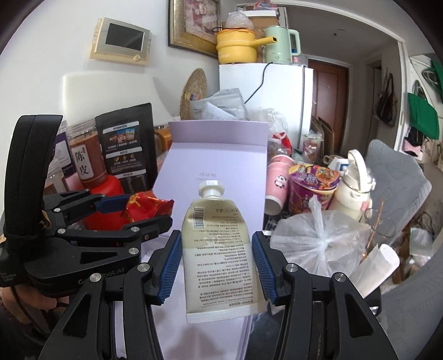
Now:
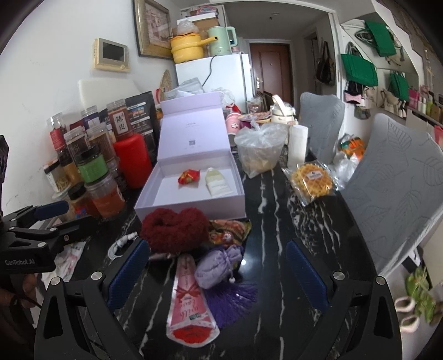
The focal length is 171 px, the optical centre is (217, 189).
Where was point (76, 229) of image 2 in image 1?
on the gripper
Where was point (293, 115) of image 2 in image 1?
[370, 191]
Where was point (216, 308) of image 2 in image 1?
out of view
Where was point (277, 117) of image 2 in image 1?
[348, 191]
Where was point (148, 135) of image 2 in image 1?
[137, 177]
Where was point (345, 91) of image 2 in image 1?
[405, 138]
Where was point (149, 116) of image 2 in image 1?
[141, 147]
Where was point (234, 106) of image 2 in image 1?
[285, 138]
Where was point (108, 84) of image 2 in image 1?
[111, 80]
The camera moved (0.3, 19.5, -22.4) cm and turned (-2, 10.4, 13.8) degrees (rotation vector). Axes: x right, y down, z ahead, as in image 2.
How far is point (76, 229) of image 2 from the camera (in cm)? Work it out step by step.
Match in image 1: it moves with the camera, so can't triangulate
Depth by eye ≈ 10.2 cm
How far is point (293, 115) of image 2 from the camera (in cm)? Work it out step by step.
Match in image 1: (370, 191)
Lens distortion: too large to triangulate
Depth by eye ≈ 56.5 cm
